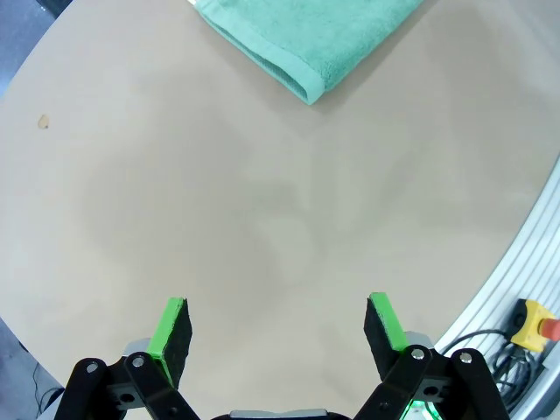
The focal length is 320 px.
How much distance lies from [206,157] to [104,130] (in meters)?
0.12

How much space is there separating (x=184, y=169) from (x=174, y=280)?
0.11 metres

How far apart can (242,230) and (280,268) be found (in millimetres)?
50

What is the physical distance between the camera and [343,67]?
0.28m

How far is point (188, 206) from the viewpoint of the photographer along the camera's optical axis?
11.46 inches

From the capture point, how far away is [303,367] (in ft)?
1.00

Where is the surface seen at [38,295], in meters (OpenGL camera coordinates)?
(-0.287, -0.096, -0.293)

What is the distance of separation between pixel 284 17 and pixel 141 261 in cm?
28.5

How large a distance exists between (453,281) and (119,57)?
430 mm

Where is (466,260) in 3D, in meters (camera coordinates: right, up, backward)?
(0.202, -0.049, -0.300)

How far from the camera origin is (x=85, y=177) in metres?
0.29

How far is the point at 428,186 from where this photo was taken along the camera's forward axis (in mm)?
295

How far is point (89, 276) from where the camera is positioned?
293 mm

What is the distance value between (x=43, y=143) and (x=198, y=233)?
0.21m

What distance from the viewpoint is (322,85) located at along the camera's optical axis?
0.931 ft

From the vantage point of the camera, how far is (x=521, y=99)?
0.29 metres

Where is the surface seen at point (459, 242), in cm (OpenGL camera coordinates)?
(19.1, -2.9, -29.9)

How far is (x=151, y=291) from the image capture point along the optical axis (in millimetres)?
296
